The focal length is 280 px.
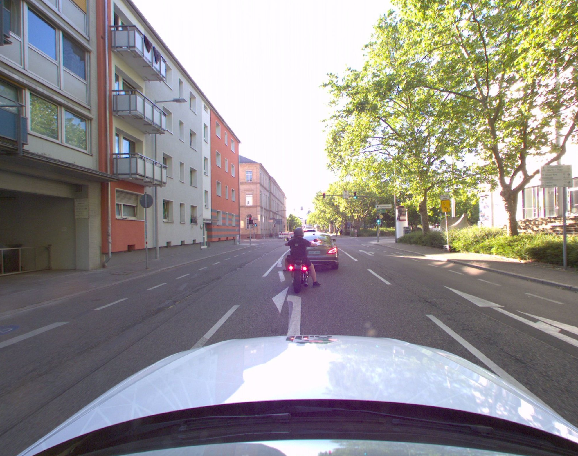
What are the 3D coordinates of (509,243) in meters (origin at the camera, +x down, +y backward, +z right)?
(0.70, -12.03, 9.91)

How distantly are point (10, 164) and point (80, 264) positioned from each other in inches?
172

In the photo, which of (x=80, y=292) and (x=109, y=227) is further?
(x=109, y=227)

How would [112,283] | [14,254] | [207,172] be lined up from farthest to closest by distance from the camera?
[207,172]
[14,254]
[112,283]

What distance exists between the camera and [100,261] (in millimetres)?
12181

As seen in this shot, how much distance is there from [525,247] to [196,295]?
41.2 feet

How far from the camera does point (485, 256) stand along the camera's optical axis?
12854 mm

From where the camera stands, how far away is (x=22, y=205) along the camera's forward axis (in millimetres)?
11974

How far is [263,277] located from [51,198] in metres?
9.42

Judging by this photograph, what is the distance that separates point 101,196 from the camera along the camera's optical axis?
12.2m

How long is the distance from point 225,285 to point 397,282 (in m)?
5.03

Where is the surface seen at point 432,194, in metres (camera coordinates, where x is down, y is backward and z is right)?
(-2.80, -23.42, 12.34)

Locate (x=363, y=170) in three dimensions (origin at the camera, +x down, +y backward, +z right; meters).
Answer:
(-5.99, -29.29, 7.93)

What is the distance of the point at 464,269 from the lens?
34.2 feet

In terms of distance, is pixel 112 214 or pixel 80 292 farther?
pixel 112 214

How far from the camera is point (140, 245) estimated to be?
14.6 m

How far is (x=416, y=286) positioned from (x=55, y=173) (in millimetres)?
12123

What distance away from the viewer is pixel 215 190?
25961 mm

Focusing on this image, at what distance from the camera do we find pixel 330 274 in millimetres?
9625

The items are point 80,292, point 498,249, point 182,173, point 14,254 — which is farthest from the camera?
point 182,173

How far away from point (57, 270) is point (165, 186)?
18.9ft

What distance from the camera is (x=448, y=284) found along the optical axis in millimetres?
7476

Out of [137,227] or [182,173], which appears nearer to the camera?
[137,227]
